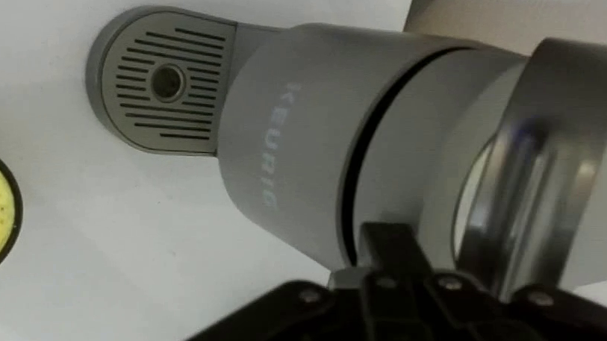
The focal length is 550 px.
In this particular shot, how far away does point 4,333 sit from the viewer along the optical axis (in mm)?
416

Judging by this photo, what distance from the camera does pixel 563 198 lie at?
0.531ft

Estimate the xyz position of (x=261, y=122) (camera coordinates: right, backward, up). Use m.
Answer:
(-0.019, -0.246, 0.021)

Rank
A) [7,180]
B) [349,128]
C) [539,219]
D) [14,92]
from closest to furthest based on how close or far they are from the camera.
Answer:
[539,219] < [349,128] < [7,180] < [14,92]

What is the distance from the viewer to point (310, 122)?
0.223 metres

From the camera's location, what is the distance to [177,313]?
51.5cm

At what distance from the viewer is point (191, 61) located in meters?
0.420

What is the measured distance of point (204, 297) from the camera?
531 millimetres

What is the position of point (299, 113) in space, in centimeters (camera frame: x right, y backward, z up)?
(-0.2, -22.9, 2.3)

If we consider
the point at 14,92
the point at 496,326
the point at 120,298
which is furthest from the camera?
the point at 120,298

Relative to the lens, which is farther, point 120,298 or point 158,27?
point 120,298

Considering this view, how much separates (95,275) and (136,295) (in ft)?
0.152

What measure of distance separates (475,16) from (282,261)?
45.1 cm

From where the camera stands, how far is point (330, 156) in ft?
0.696

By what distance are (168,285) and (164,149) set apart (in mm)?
142

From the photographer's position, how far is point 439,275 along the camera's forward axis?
13.2cm

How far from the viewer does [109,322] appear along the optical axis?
0.471 m

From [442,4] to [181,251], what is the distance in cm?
55.0

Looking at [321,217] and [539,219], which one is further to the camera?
[321,217]

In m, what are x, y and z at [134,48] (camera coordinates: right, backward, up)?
(-0.121, -0.392, 0.087)

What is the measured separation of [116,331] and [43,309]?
71 millimetres

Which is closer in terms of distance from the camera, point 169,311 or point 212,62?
point 212,62

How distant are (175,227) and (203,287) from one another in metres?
0.077
